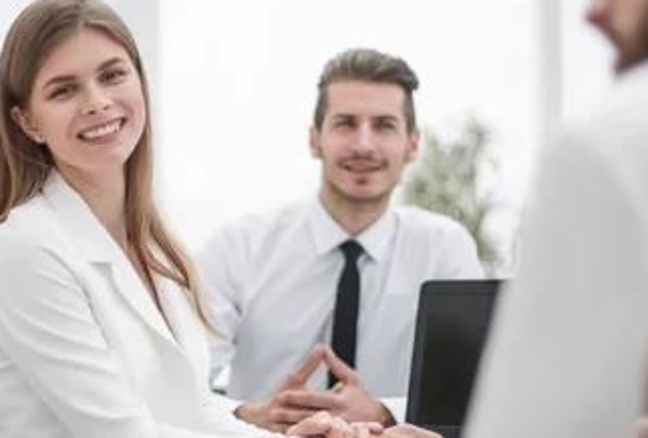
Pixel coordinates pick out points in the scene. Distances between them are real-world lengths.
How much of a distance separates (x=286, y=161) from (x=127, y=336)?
11.2 feet

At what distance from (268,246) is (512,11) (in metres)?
2.28

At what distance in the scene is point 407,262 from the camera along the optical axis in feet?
12.9

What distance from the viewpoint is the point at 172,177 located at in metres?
5.76

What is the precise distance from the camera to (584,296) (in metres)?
1.03

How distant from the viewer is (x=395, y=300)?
3821mm

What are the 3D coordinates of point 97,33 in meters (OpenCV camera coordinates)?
(-0.36, -0.30, 2.60)

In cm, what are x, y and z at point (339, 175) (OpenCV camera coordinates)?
(4, -11, 403)

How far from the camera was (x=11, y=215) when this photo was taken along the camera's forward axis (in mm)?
2439

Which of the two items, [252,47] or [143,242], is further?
[252,47]

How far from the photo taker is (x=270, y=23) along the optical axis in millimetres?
5871

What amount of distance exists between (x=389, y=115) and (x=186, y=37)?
6.16 ft

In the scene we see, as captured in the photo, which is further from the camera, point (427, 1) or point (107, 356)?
point (427, 1)

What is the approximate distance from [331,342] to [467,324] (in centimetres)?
87

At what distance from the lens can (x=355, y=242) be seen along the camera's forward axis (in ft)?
13.1

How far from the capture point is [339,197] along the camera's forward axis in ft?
13.2

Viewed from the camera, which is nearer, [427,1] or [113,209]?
[113,209]

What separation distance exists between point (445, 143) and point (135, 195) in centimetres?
326

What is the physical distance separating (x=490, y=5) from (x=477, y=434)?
16.5 feet

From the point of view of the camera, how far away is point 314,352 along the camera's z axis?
9.69ft

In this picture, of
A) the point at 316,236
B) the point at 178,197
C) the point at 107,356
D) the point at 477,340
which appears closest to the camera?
the point at 107,356

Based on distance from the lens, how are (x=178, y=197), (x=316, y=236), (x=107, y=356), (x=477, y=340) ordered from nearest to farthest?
(x=107, y=356) < (x=477, y=340) < (x=316, y=236) < (x=178, y=197)

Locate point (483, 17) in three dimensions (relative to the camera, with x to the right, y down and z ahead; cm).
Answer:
(59, -74, 601)
